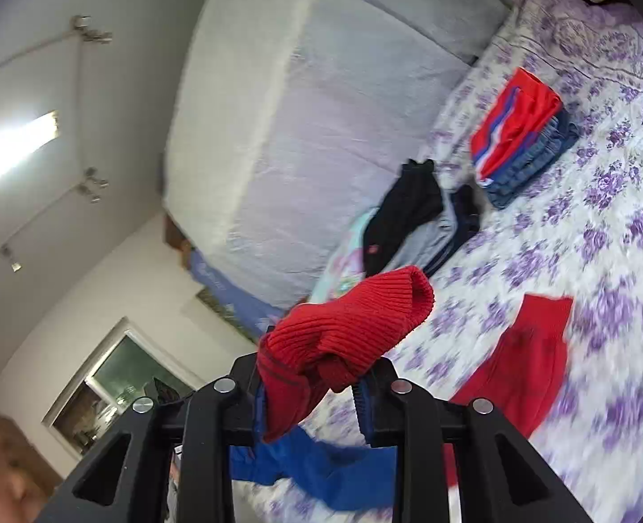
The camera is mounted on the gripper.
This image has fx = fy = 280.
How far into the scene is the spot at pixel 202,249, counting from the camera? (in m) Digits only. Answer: 1.53
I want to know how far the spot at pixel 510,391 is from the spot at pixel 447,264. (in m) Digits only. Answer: 0.36
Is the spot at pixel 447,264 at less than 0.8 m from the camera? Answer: Yep.
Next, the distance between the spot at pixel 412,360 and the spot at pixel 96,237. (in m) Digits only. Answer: 2.26
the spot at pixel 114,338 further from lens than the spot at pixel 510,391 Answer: Yep.
